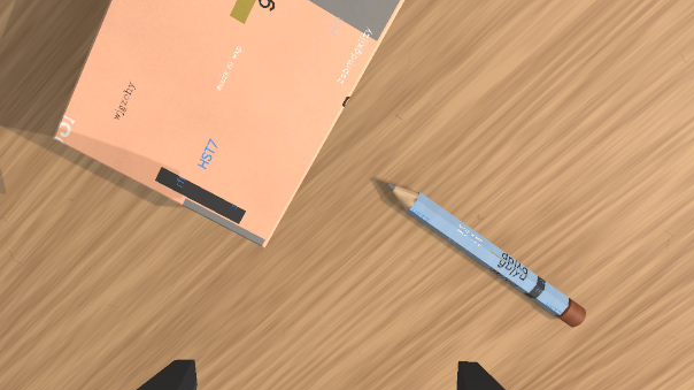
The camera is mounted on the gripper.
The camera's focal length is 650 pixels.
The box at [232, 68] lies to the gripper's left.
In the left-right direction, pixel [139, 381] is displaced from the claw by 9.1cm to the left.
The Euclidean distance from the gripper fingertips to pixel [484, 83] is 13.3cm.
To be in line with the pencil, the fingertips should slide 5.7cm to the right.
